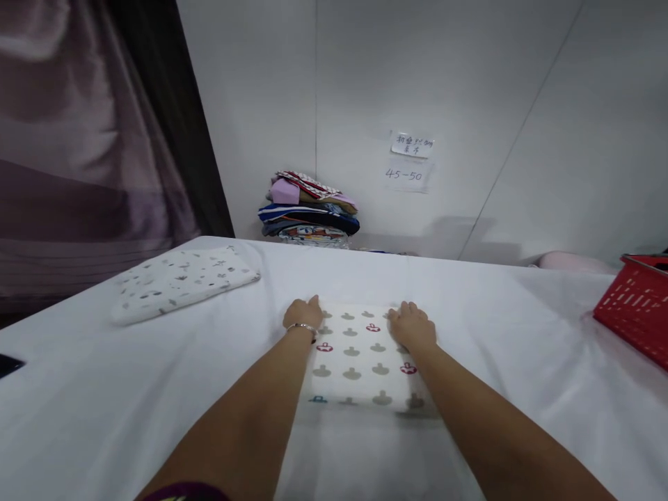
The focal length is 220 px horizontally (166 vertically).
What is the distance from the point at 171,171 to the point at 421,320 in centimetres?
171.7

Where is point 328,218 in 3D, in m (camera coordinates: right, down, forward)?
(-0.019, -0.198, 1.011)

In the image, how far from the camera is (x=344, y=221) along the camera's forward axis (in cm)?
102.5

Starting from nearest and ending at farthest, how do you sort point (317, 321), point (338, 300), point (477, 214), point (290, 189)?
point (317, 321) → point (338, 300) → point (290, 189) → point (477, 214)

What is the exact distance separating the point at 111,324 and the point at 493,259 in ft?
6.202

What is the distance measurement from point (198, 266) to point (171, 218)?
103.2cm

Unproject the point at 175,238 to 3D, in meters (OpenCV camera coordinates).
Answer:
(-0.990, -0.101, 1.505)

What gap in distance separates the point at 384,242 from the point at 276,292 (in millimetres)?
1012

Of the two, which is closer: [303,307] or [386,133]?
[303,307]

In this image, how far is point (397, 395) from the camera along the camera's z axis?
1.059 feet

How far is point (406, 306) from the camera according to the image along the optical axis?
51.3 centimetres

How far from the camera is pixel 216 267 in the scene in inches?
26.58

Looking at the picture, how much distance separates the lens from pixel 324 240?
1.032 m

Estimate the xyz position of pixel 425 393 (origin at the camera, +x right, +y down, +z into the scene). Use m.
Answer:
(0.145, 0.300, 0.325)

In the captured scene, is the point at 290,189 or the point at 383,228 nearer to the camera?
the point at 290,189

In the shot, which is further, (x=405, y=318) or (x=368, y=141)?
(x=368, y=141)

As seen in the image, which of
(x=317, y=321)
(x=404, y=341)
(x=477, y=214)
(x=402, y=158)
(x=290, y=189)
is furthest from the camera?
(x=477, y=214)

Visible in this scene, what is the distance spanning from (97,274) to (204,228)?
2.338 feet

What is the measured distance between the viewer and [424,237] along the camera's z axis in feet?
4.673

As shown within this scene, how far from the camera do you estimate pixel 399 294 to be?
614 millimetres

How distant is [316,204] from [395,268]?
528mm

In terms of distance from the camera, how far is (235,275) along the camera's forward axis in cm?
63.8

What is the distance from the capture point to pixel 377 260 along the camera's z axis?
2.537 feet
